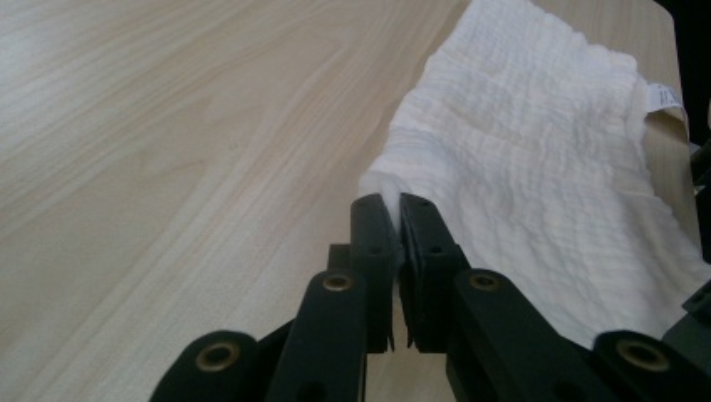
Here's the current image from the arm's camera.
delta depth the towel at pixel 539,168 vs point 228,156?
0.032 m

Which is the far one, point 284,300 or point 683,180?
point 683,180

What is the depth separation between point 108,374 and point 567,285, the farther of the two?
0.043 m

